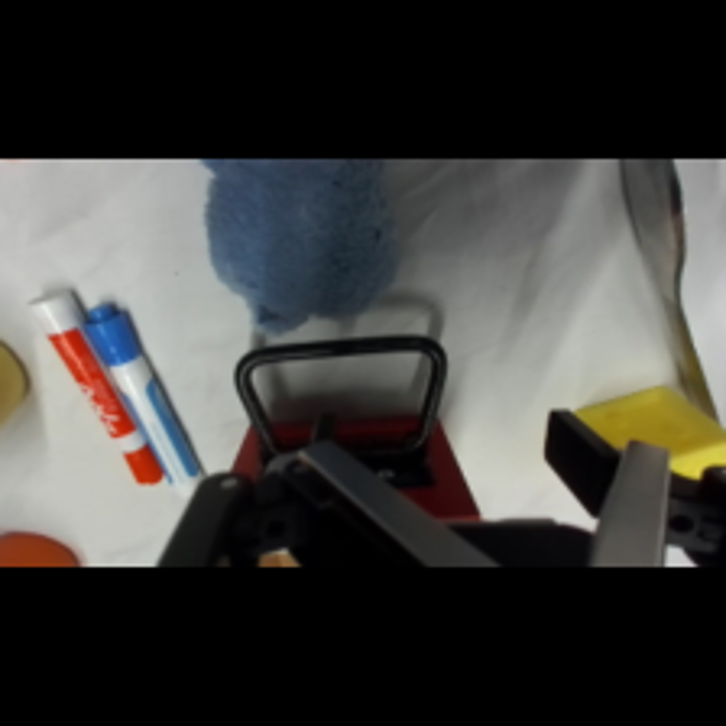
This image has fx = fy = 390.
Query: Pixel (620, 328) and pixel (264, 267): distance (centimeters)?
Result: 20.1 cm
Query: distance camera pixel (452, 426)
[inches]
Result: 9.9 in
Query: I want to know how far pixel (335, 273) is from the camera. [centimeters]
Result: 15.2 cm
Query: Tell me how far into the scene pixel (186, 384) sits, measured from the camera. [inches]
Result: 9.0 in
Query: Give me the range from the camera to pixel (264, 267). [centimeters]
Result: 14.9 cm
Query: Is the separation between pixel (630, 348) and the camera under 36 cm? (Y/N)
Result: Y
